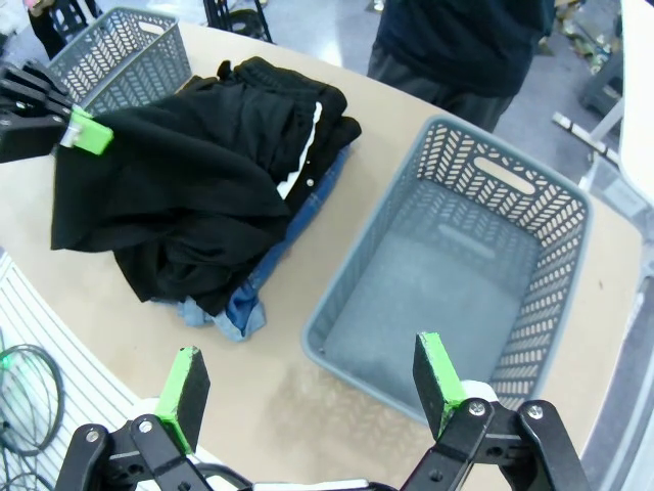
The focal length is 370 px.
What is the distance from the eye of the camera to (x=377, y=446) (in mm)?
391

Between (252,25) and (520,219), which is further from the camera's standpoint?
(252,25)

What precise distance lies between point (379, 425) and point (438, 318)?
146 mm

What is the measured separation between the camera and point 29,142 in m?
0.17

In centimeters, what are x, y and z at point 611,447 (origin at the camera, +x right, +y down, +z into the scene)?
(122.0, 82.7, 109.1)

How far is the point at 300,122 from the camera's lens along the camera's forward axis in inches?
15.65

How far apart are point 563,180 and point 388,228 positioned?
22.8 centimetres

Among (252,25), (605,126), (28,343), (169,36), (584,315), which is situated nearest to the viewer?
(584,315)

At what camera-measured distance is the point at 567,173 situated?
1.50 meters

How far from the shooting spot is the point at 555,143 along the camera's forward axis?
1.56m

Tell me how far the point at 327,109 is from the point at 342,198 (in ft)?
0.40

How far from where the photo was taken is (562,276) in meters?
0.35

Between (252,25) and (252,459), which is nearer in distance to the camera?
(252,459)

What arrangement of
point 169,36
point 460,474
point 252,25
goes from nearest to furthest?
point 460,474, point 169,36, point 252,25

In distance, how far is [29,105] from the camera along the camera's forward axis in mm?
181

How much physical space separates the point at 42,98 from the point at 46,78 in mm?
35

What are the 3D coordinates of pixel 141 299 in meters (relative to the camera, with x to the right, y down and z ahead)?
(-0.225, 0.054, 0.412)

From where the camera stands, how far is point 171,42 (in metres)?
0.50

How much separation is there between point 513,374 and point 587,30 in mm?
2883

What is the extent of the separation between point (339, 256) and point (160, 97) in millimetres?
418

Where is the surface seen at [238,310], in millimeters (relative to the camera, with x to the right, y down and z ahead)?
(-100, 63, 411)

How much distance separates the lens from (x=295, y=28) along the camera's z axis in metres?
1.86

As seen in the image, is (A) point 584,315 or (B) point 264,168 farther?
(A) point 584,315
